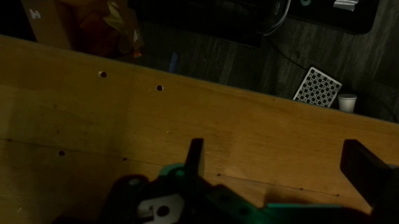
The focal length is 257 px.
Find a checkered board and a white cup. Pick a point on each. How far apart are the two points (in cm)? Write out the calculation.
Checkered board: at (318, 87), depth ~ 140.7 cm
White cup: at (346, 102), depth ~ 135.5 cm
Offset in the image plane ~ 15.6 cm
Depth offset = 140.7 - 135.5 = 5.2 cm
Distance = sqrt(offset in the image plane**2 + depth offset**2) = sqrt(15.6**2 + 5.2**2) = 16.4 cm
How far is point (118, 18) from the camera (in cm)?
106.3
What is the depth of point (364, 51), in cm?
141.9
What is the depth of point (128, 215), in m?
0.088
